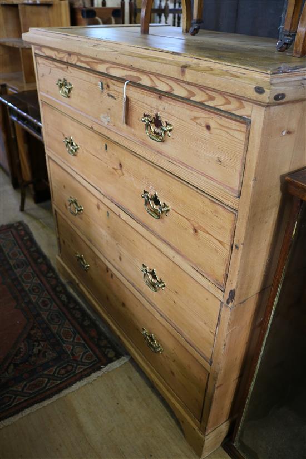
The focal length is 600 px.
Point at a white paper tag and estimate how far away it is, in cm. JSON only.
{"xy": [125, 103], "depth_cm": 176.1}
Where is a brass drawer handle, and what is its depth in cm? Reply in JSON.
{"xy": [156, 127], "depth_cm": 167.1}
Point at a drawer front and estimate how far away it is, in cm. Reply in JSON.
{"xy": [188, 122], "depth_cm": 154.9}
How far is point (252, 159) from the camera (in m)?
1.41
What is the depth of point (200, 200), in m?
1.60
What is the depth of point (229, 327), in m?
1.67
